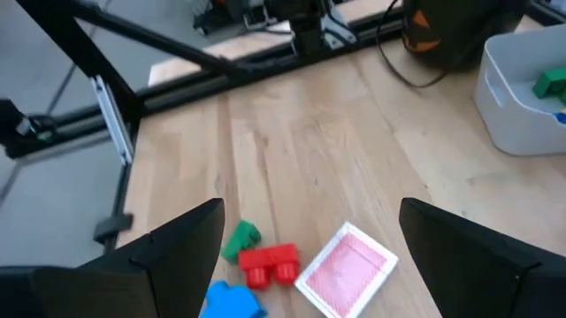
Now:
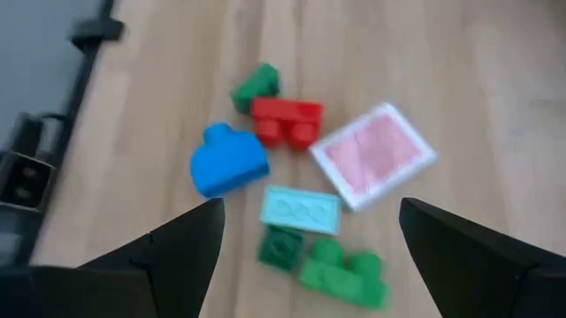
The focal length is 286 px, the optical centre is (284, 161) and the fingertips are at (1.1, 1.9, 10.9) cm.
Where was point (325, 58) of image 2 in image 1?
[292, 197]
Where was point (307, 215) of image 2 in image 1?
out of view
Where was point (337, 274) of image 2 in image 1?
out of view
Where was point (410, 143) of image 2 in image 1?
[376, 253]
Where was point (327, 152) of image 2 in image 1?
[310, 282]
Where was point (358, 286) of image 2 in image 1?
out of view
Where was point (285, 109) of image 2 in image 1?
[265, 256]
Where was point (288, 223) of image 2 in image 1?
out of view
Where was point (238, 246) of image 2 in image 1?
out of view
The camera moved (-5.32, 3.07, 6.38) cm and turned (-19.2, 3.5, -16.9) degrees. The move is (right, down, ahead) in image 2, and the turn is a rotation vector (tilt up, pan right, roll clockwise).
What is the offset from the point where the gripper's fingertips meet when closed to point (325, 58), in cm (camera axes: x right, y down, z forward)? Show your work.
Match in image 1: (292, 197)
Lens distortion: small
Corrected for the turn = (292, 197) rotated by (19.2, -3.5, 16.9) degrees = (278, 100)
Parallax in x = 278 - 325 = -47 px
Pixels from centre = 278 - 284 = -6 px
Depth = (focal length * move right - pixels from centre * move ahead) / parallax = (286 * (-5.32) - (-6) * 6.38) / (-47) = (-1521.52 - (-38.28)) / (-47) = -1483.24 / (-47) = 31.6 cm
Right of the camera = (x - centre x) * depth / focal length = (325 - 284) * 31.6 / 286 = 4.5 cm
Down from the camera = (y - centre y) * depth / focal length = (58 - 161) * 31.6 / 286 = -11.4 cm
Offset = (right, down, depth) - fingertips = (4.5, -11.4, 31.6) - (1.1, 1.9, 10.9) = (3.4, -13.3, 20.7) cm
Between the fingers? no
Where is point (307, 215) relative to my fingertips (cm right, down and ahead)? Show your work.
Match in image 1: out of view, so can't triangulate
Depth by eye: about 24.2 cm
Right of the camera = (x - centre x) * depth / focal length = (307 - 284) * 24.2 / 286 = 1.9 cm
Down from the camera = (y - centre y) * depth / focal length = (215 - 161) * 24.2 / 286 = 4.6 cm
Offset = (right, down, depth) - fingertips = (1.9, 4.6, 24.2) - (1.1, 1.9, 10.9) = (0.8, 2.7, 13.3) cm
Between the fingers? no
